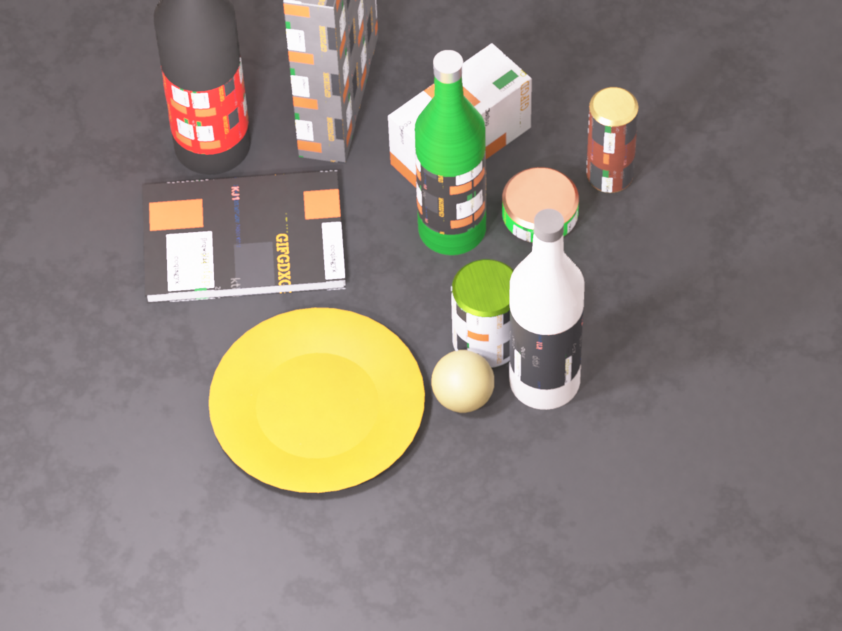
> Can you tell how far the can at 612,139 is from the camera?
The z-distance from the camera to the can at 612,139 is 315 cm.
> Can you tell how far the bottle at 546,319 is from the camera?
The z-distance from the camera to the bottle at 546,319 is 294 cm.
> Can you tell how far point 509,579 is from the camera?
The z-distance from the camera to point 509,579 is 298 cm.
> Can you tell how far the book at 242,237 is from the camera?
The z-distance from the camera to the book at 242,237 is 320 cm.
> Can you tell how far point 210,104 is from the camera?
The z-distance from the camera to point 210,104 is 316 cm.
> Can you tell how far point 188,248 is from the camera?
The z-distance from the camera to point 188,248 is 320 cm.
